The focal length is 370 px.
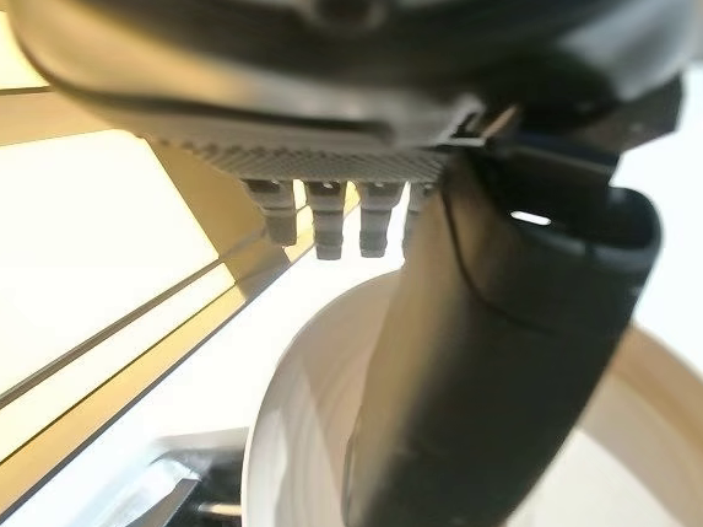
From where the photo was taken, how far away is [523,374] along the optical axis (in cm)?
5.4

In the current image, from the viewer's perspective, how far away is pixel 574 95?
5.0 cm

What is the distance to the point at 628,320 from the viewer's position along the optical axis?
0.167 ft

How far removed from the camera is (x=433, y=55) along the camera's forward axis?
0.154ft

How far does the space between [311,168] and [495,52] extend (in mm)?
42

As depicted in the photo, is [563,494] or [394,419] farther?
[563,494]

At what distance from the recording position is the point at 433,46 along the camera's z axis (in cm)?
4.6

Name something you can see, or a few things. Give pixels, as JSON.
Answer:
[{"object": "plate", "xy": [680, 466]}]

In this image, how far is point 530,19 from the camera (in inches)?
1.66

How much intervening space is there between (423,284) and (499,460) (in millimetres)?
34

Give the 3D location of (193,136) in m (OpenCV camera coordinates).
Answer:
(-0.026, -0.021, 0.064)

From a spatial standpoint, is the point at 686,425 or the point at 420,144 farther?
the point at 686,425

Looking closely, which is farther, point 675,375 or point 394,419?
point 675,375

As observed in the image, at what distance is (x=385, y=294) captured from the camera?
17.1 centimetres

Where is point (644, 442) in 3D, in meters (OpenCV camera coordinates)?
(0.104, 0.064, 0.125)

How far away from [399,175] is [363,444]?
6.0 cm

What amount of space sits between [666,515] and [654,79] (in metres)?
0.147

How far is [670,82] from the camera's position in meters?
0.053
